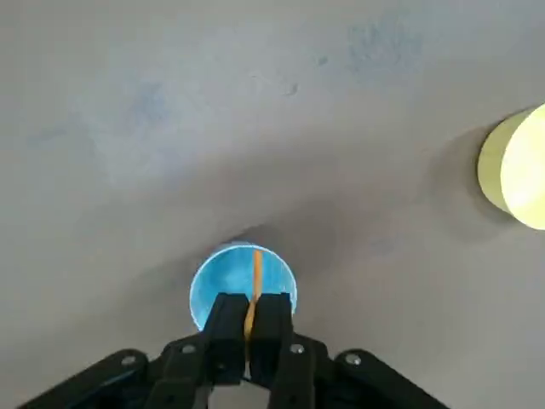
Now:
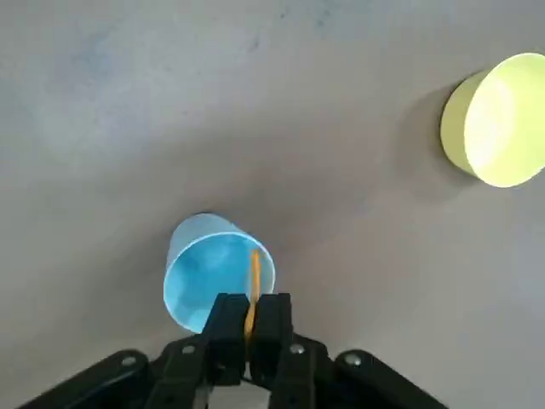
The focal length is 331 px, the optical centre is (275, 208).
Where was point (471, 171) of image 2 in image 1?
[508, 211]
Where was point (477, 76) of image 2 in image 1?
[518, 115]
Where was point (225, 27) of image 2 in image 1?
[267, 74]
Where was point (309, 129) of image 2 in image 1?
[343, 167]
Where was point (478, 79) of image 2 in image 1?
[519, 118]
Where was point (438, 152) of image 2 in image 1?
[476, 191]
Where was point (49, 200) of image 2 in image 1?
[106, 225]
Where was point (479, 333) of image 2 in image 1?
[524, 384]
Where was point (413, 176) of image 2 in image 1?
[448, 214]
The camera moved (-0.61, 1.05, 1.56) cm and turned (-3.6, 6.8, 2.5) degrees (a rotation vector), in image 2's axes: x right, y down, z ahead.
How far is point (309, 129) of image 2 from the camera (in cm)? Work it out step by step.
In image 1: (343, 167)
Lens distortion: small
With the camera's turn undone = (343, 167) rotated by (3.6, -6.8, -2.5) degrees = (301, 144)
Parallax in y = 144 − 129 = 15 px
Pixels from centre = 144 − 208 = -64 px
Depth = (focal length × move down − pixels from centre × move ahead) ÷ parallax = (331 × 1.05 − (-64) × 1.56) ÷ 15 = (347.55 − (-99.84)) ÷ 15 = 447.39 ÷ 15 = 29.8 cm
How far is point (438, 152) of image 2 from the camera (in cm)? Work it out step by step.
In image 1: (476, 191)
Lens distortion: small
With the camera's turn undone = (476, 191) rotated by (3.6, -6.8, -2.5) degrees = (425, 164)
Parallax in x = 425 − 438 = -13 px
Pixels from centre = 425 − 275 = 150 px
Depth = (focal length × move right − pixels from centre × move ahead) ÷ parallax = (331 × (-0.61) − 150 × 1.56) ÷ (-13) = (-201.91 − 234) ÷ (-13) = -435.91 ÷ (-13) = 33.5 cm
